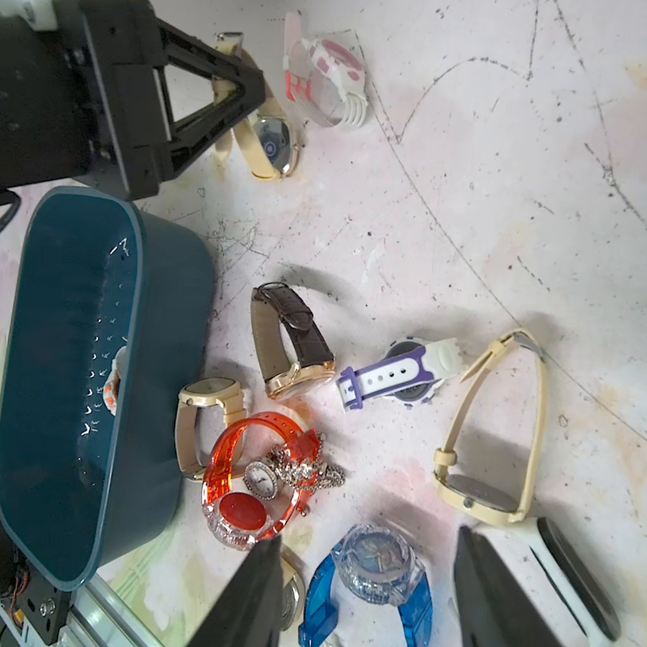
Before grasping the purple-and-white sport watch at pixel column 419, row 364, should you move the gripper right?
Yes.
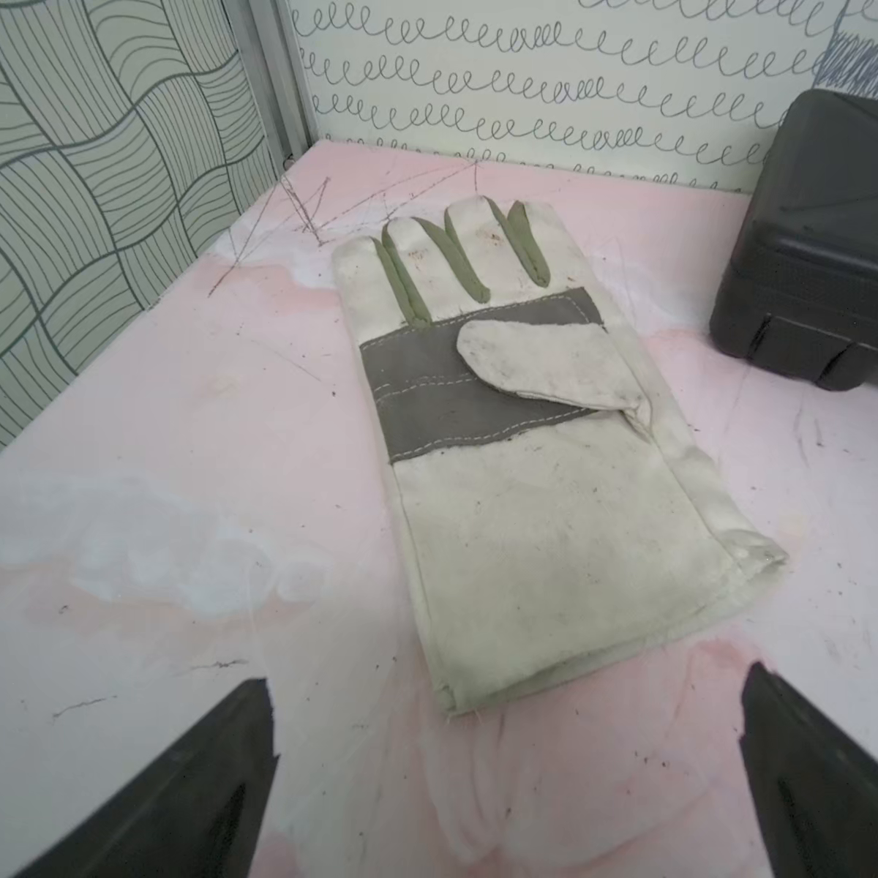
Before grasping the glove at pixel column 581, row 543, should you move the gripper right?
Yes.
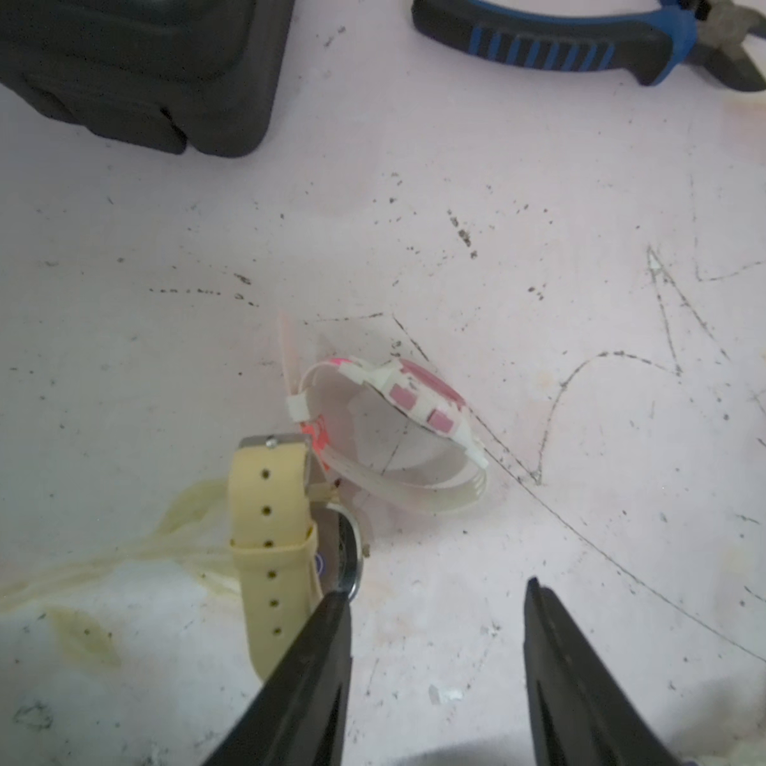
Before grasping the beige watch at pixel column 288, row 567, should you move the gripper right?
No.
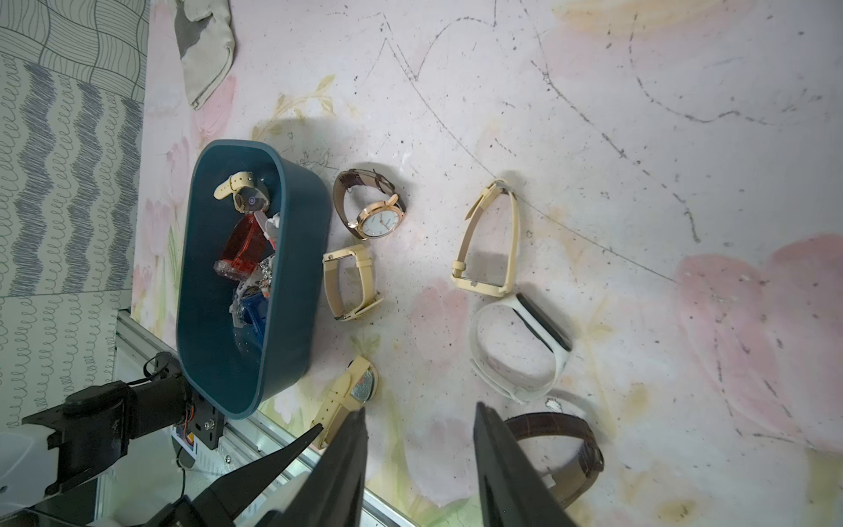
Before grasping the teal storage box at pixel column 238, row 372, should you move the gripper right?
No.
